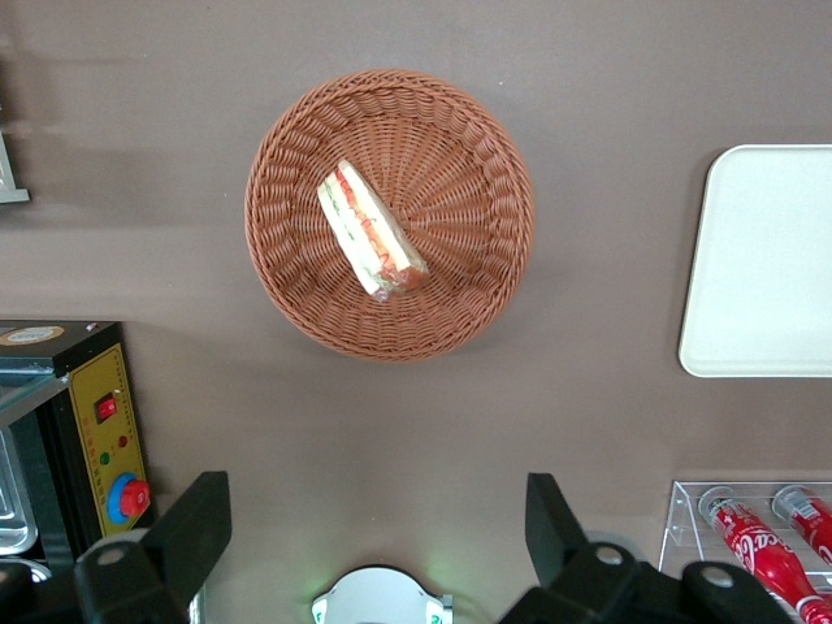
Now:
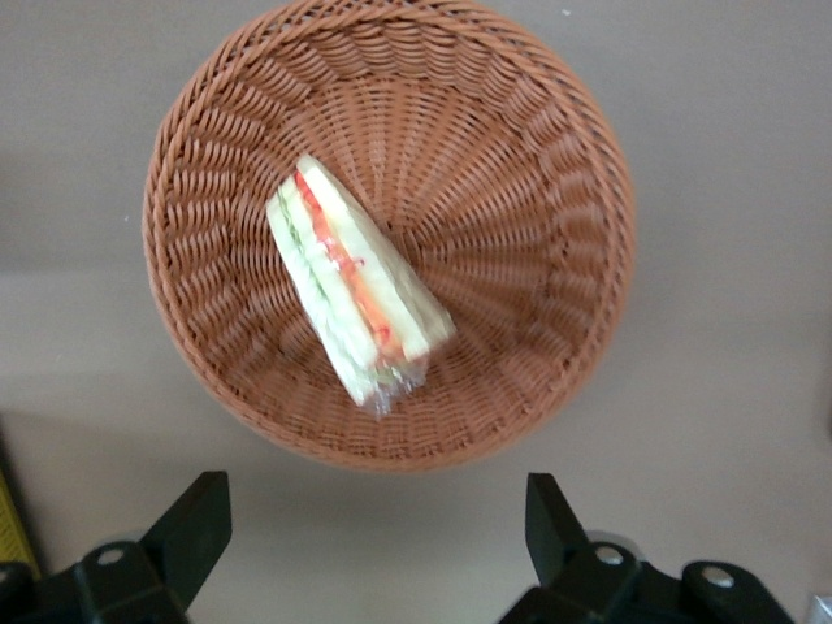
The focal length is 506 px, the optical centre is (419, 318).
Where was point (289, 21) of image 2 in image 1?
[341, 85]
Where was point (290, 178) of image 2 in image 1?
[332, 173]
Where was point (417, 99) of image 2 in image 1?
[410, 129]
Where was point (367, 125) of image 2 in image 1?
[380, 143]
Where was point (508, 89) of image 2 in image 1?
[463, 127]
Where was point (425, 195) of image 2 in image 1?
[413, 187]
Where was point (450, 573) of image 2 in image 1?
[422, 451]
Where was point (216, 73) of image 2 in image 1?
[298, 111]
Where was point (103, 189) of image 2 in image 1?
[213, 175]
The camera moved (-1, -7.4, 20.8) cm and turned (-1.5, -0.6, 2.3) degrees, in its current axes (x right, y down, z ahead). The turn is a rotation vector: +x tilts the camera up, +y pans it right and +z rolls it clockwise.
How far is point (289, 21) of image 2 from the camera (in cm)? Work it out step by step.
Match in image 1: (341, 85)
Lens distortion: small
With the camera's turn undone = (341, 85) rotated by (1.5, 0.6, -2.3) degrees = (336, 72)
Disparity in y = 72 − 21 = 51 px
Pixels from centre = 72 − 318 = -246 px
Depth = (focal length × move down − pixels from centre × move ahead) / disparity = (506 × (-7.4) − (-246) × 20.8) / 51 = (-3744.4 − (-5116.8)) / 51 = 1372.4 / 51 = 26.9 cm
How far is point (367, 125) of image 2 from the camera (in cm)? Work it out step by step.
Match in image 1: (380, 143)
Lens distortion: small
With the camera's turn undone = (380, 143) rotated by (1.5, 0.6, -2.3) degrees = (378, 130)
Disparity in x = 378 − 367 = 11 px
Pixels from centre = 378 − 419 = -41 px
Depth = (focal length × move right − pixels from centre × move ahead) / disparity = (506 × (-1) − (-41) × 20.8) / 11 = (-506 − (-852.8)) / 11 = 346.8 / 11 = 31.5 cm
